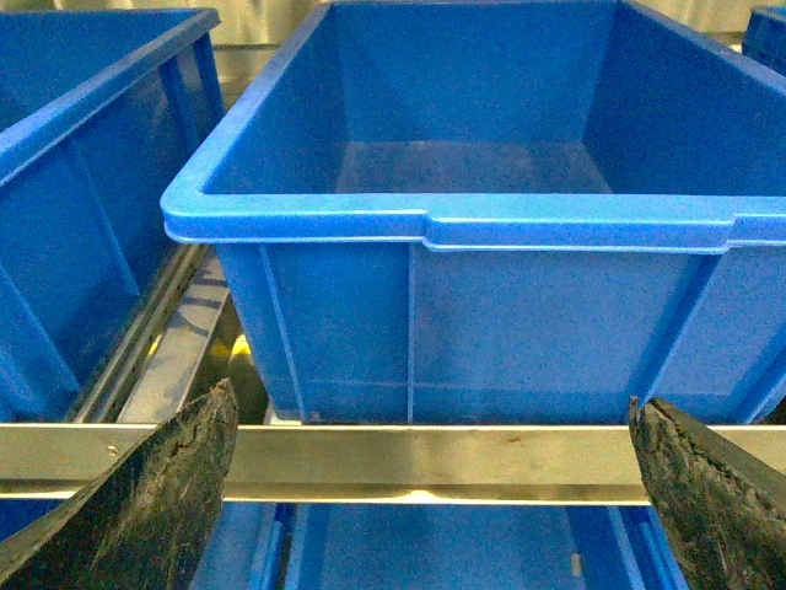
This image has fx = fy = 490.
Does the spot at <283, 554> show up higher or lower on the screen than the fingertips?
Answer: The spot at <283, 554> is lower in the picture.
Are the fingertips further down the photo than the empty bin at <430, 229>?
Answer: Yes.
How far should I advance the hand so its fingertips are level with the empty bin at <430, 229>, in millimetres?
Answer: It's 101 mm.
